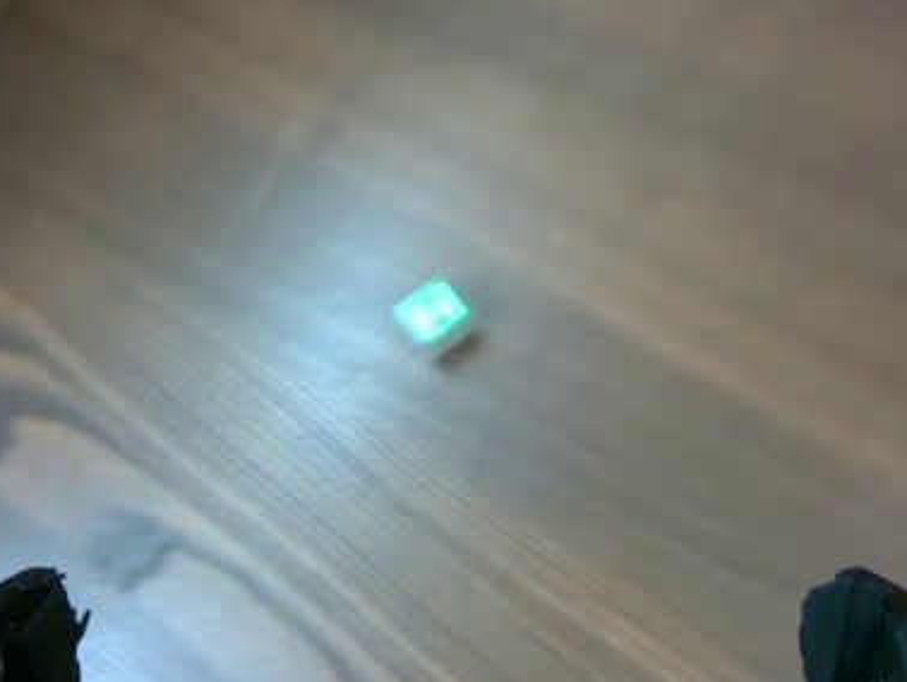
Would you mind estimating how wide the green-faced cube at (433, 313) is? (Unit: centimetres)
3.4

